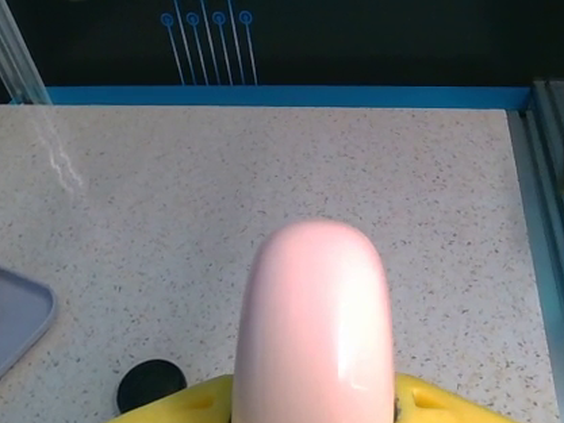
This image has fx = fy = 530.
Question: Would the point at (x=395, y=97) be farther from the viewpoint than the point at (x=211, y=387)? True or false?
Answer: true

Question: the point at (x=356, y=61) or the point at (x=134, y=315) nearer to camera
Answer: the point at (x=134, y=315)

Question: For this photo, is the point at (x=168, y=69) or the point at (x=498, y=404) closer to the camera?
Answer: the point at (x=498, y=404)

